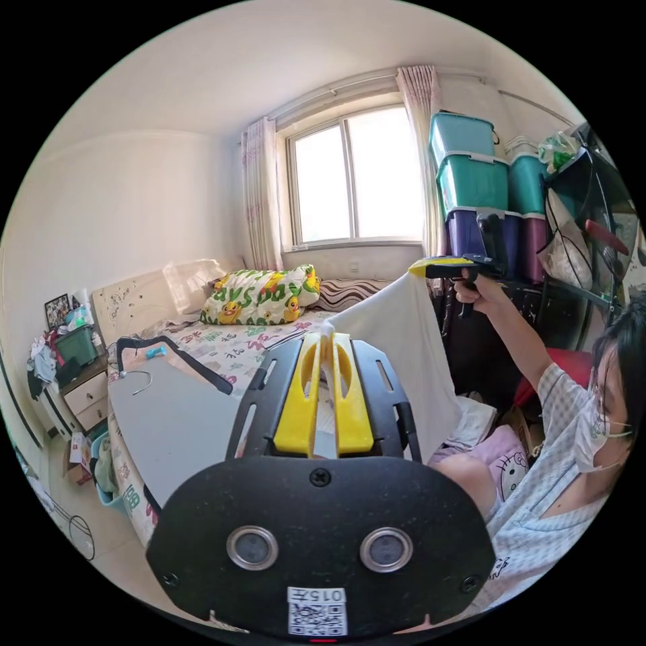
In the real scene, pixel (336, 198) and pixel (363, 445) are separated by 246 cm, point to point.
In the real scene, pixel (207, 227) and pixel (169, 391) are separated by 243 cm, point to point.
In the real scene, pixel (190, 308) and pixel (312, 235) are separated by 186 cm, point to point.
